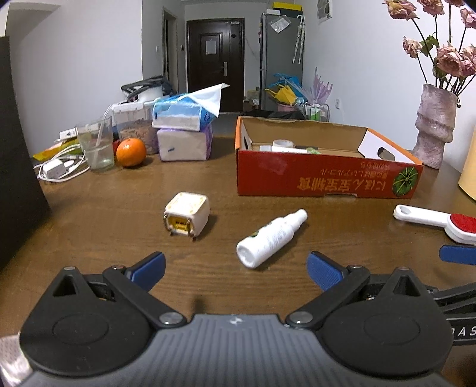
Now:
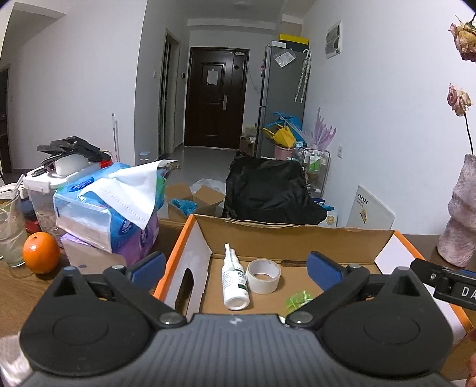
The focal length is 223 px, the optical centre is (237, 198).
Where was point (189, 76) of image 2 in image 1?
[188, 48]
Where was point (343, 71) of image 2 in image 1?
[335, 33]
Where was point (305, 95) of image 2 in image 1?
[302, 56]
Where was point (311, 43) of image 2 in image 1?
[303, 9]
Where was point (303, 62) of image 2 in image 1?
[298, 26]
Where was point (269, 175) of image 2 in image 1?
hidden
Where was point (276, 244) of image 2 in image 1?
[290, 134]
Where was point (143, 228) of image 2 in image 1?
[217, 116]
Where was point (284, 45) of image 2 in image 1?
[278, 12]
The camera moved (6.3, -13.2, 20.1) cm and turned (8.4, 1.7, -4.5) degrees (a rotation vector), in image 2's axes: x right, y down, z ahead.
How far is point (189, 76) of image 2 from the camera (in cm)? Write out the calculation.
Match in image 1: (188, 48)
Lens distortion: too large to triangulate
Depth ≈ 395.2 cm
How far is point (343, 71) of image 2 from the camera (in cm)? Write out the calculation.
Match in image 1: (335, 33)
Lens distortion: too large to triangulate
Depth ≈ 148.0 cm
